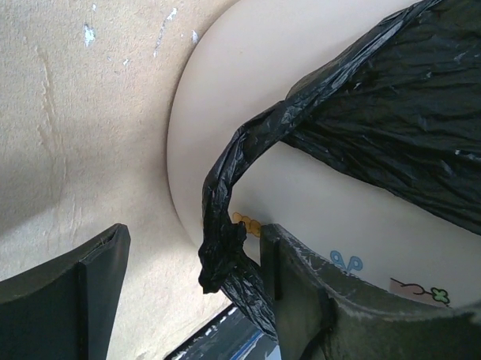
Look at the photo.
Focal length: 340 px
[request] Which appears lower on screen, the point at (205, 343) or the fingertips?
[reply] the point at (205, 343)
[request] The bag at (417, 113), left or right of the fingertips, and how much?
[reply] right 75 mm
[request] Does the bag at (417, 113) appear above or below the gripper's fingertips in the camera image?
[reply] above
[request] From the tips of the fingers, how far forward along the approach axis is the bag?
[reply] 10 mm
